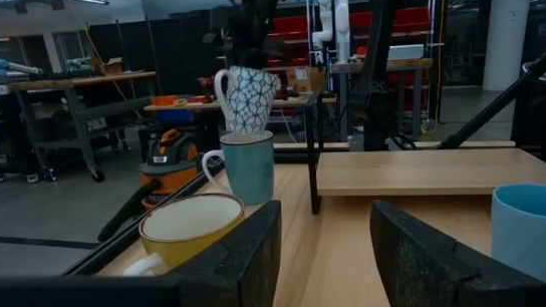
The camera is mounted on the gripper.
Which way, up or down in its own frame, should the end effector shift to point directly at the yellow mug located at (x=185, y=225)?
Down.
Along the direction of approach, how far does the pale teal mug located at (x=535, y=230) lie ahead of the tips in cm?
~17 cm.
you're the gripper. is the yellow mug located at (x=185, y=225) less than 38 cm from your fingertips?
Yes.
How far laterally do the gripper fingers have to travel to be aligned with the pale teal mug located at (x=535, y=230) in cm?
21 cm to the right.
